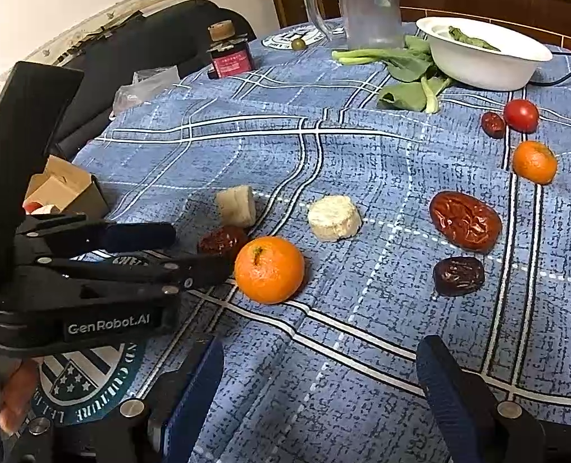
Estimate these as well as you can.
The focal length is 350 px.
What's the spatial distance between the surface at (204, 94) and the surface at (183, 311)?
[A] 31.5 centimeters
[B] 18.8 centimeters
[A] 31.5 centimeters

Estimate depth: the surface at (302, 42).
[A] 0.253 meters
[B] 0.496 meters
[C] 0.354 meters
[B] 0.496 meters

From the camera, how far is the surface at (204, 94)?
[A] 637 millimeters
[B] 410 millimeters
[B] 410 millimeters

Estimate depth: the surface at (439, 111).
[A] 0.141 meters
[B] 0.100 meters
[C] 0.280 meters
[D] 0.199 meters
[C] 0.280 meters

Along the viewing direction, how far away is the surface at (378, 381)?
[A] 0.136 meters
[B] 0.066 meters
[A] 0.136 meters

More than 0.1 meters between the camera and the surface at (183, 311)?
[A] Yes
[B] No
[A] Yes

